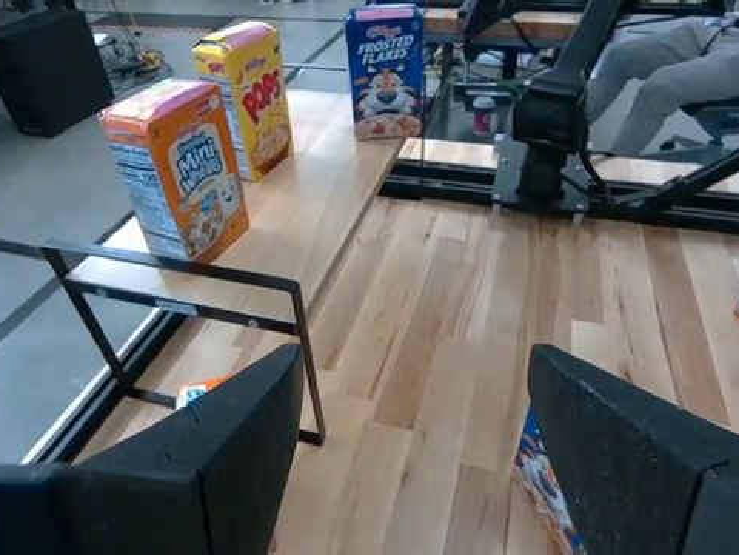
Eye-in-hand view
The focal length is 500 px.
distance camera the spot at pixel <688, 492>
5.8 centimeters
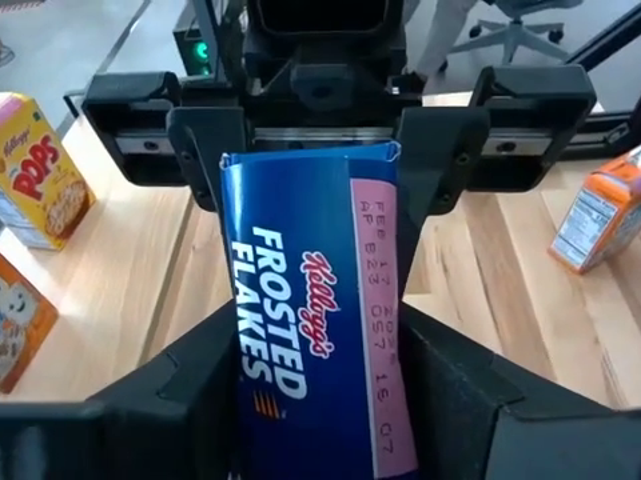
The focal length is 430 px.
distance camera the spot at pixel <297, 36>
15.9 centimeters
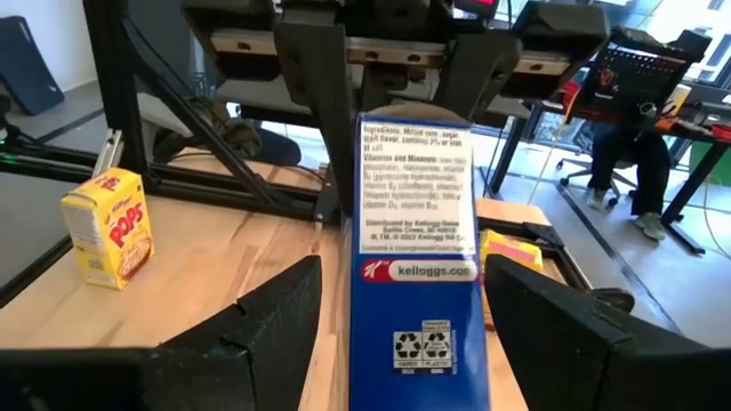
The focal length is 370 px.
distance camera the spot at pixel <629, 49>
183.5 centimeters
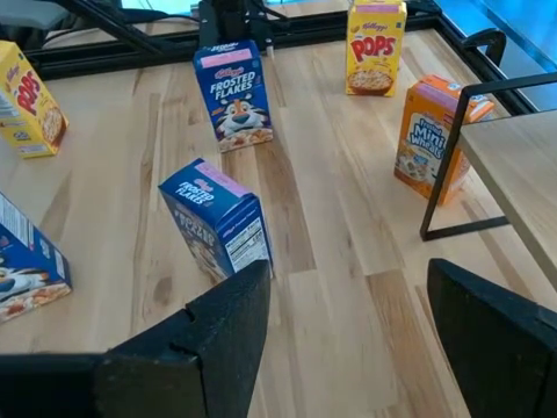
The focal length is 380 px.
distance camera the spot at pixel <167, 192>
30.0 centimeters
